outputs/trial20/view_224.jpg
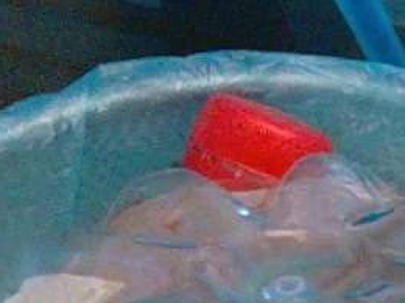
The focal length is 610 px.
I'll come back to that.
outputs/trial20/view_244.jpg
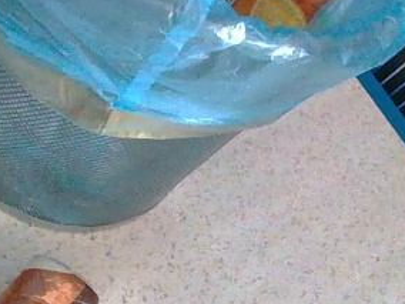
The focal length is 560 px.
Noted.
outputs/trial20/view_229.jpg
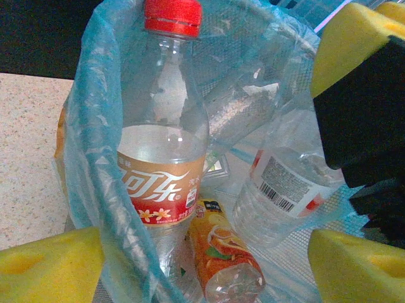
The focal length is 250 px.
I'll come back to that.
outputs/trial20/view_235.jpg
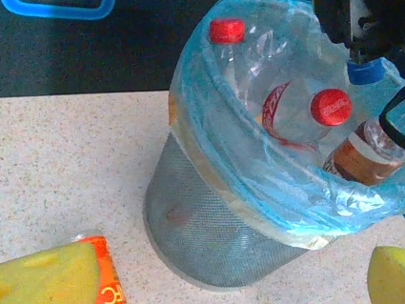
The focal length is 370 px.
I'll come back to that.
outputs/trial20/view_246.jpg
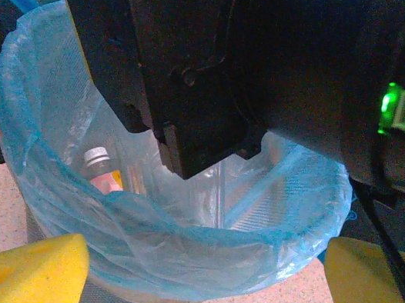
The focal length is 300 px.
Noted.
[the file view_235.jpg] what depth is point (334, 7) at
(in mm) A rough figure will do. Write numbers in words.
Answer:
Two hundred forty-seven millimetres
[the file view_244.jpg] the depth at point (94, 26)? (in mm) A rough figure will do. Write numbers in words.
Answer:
Two hundred five millimetres
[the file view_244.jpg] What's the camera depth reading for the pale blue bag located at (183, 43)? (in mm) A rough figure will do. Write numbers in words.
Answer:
Two hundred one millimetres
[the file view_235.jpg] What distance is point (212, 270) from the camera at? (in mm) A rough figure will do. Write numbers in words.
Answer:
Four hundred forty-four millimetres
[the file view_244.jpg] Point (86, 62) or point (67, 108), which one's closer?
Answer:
Point (86, 62)
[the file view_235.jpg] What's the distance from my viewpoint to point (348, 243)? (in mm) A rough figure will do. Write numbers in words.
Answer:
Six hundred nineteen millimetres
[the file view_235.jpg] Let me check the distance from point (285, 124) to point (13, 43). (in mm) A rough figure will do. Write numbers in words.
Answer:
Three hundred sixty-three millimetres
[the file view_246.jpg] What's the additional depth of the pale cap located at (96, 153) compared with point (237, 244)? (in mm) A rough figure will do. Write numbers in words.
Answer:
Two hundred thirty-one millimetres
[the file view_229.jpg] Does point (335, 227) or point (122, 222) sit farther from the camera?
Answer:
Point (335, 227)
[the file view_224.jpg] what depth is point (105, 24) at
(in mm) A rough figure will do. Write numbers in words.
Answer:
Two hundred seventy-five millimetres
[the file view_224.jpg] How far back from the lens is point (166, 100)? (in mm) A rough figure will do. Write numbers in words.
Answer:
One hundred twenty-nine millimetres
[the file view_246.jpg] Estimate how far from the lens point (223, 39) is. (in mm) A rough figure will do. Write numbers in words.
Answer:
Sixty-eight millimetres
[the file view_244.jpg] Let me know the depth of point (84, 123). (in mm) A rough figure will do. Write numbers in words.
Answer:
Two hundred seventy millimetres
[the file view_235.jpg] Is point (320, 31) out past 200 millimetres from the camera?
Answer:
Yes
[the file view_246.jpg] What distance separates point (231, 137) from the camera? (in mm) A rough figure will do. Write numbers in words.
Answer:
Ninety millimetres
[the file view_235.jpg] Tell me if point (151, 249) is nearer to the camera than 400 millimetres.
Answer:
No
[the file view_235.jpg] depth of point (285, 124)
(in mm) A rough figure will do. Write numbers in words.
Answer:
Three hundred sixty millimetres
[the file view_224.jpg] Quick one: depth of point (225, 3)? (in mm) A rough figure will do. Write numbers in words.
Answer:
Two hundred sixty millimetres
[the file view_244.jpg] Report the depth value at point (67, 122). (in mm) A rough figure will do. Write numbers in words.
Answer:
Two hundred ninety-one millimetres
